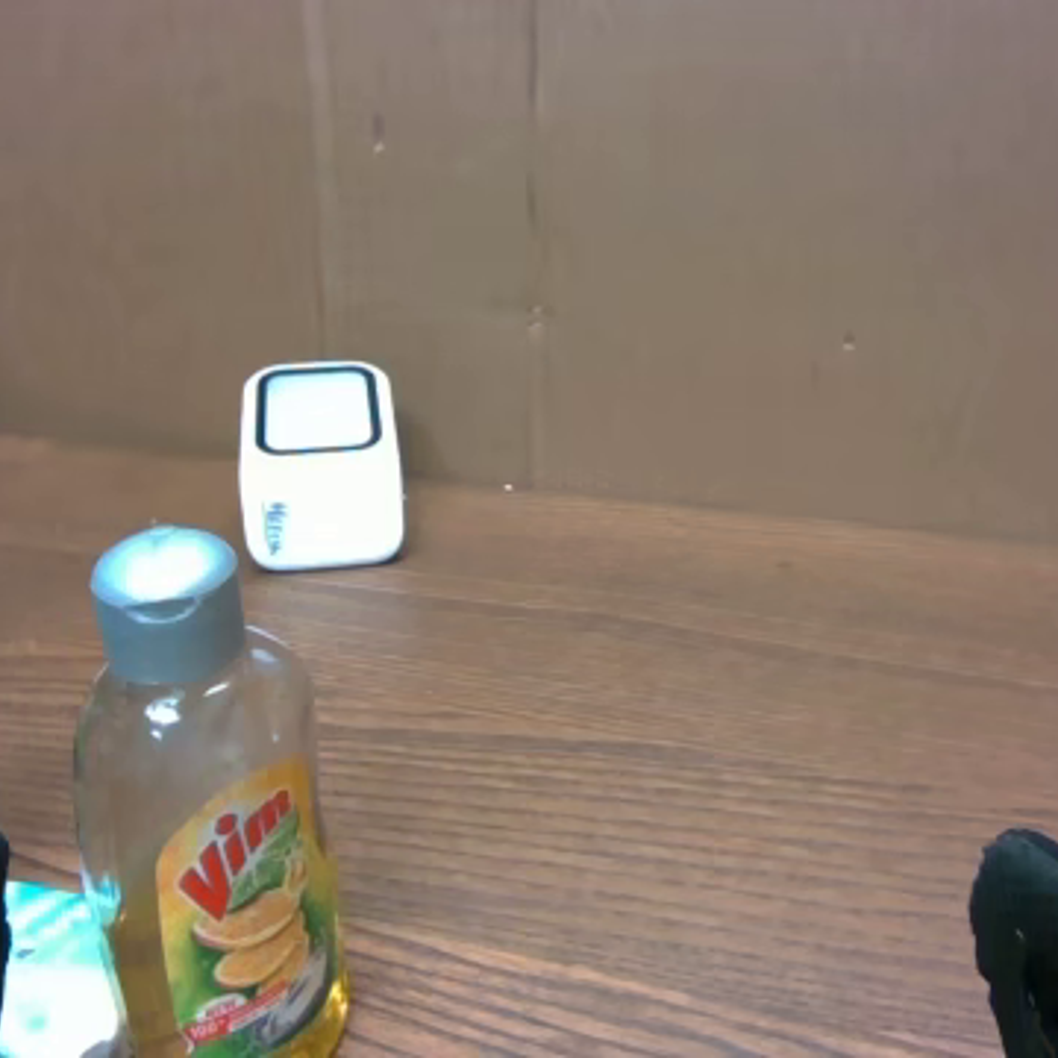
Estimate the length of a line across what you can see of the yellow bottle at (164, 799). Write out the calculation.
Actual span ≈ 5.6 cm
Edge pixels: (78, 810), (315, 782)
Span in the image = √((315 − 78)² + (810 − 782)²) = 239 px
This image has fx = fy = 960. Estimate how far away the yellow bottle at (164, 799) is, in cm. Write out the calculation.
Depth = focal length × actual span / span in the image = 960 × 5.6 / 239 = 22.5 cm
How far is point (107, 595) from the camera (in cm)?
20.5
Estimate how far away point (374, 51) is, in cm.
56.7
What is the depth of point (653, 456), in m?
0.628
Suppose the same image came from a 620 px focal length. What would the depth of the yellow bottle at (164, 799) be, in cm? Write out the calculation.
Depth = focal length × actual span / span in the image = 620 × 5.6 / 239 = 14.5 cm
